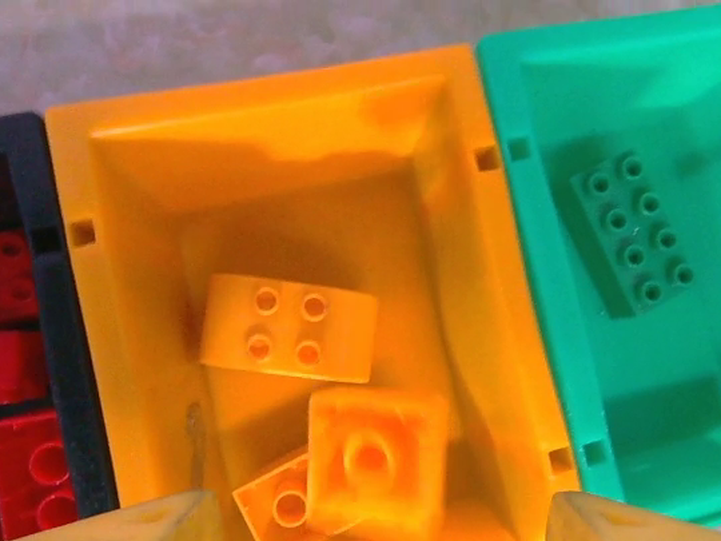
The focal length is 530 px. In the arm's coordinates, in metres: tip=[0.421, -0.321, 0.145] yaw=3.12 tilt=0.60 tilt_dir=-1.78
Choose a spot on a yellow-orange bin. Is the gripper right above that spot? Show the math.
Yellow-orange bin: at (107, 334)
Spot straight below the gripper: (351, 426)
Gap right in the image ~ -0.067 m
Gap up in the image ~ 0.029 m
Image right, in the arm's axes = (cos(yaw), sin(yaw)) = (cos(3.12), sin(3.12)) = (-1.000, 0.022)
Image up, in the arm's axes = (-sin(yaw), cos(yaw)) = (-0.022, -1.000)
Move = gap right * image right + gap up * image up = -0.067 * (-1.000, 0.022) + 0.029 * (-0.022, -1.000) = (0.066, -0.030) m
New position = tip + move = (0.421, -0.321) + (0.066, -0.030) = (0.487, -0.351) m
Distance to move = sqrt(0.066**2 + (-0.030)**2) = 0.072 m
Lined up (within 0.02 m)? 0.072 >= 0.02, so no
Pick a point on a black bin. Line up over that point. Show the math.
Black bin: at (70, 401)
Spot straight below the gripper: (351, 426)
Gap right in the image ~ -0.076 m
Gap up in the image ~ 0.011 m
Image right, in the arm's axes = (cos(yaw), sin(yaw)) = (cos(3.12), sin(3.12)) = (-1.000, 0.022)
Image up, in the arm's axes = (-sin(yaw), cos(yaw)) = (-0.022, -1.000)
Move = gap right * image right + gap up * image up = -0.076 * (-1.000, 0.022) + 0.011 * (-0.022, -1.000) = (0.076, -0.013) m
New position = tip + move = (0.421, -0.321) + (0.076, -0.013) = (0.497, -0.334) m
Distance to move = sqrt(0.076**2 + (-0.013)**2) = 0.077 m
Lined up before moving (within 0.02 m)? 0.077 >= 0.02, so no
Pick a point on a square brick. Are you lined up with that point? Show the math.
Square brick: at (374, 461)
Spot straight below the gripper: (351, 426)
Gap right in the image ~ 0.008 m
Gap up in the image ~ -0.013 m
Image right, in the arm's axes = (cos(yaw), sin(yaw)) = (cos(3.12), sin(3.12)) = (-1.000, 0.022)
Image up, in the arm's axes = (-sin(yaw), cos(yaw)) = (-0.022, -1.000)
Move = gap right * image right + gap up * image up = 0.008 * (-1.000, 0.022) + (-0.013) * (-0.022, -1.000) = (-0.008, 0.013) m
New position = tip + move = (0.421, -0.321) + (-0.008, 0.013) = (0.413, -0.308) m
Distance to move = sqrt((-0.008)**2 + 0.013**2) = 0.015 m
Lined up (within 0.02 m)? 0.015 < 0.02, so yes
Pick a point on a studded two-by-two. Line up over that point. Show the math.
Studded two-by-two: at (290, 325)
Spot straight below the gripper: (351, 426)
Gap right in the image ~ -0.022 m
Gap up in the image ~ 0.035 m
Image right, in the arm's axes = (cos(yaw), sin(yaw)) = (cos(3.12), sin(3.12)) = (-1.000, 0.022)
Image up, in the arm's axes = (-sin(yaw), cos(yaw)) = (-0.022, -1.000)
Move = gap right * image right + gap up * image up = -0.022 * (-1.000, 0.022) + 0.035 * (-0.022, -1.000) = (0.021, -0.035) m
New position = tip + move = (0.421, -0.321) + (0.021, -0.035) = (0.442, -0.356) m
Distance to move = sqrt(0.021**2 + (-0.035)**2) = 0.041 m
Lined up before moving (within 0.02 m)? 0.041 >= 0.02, so no
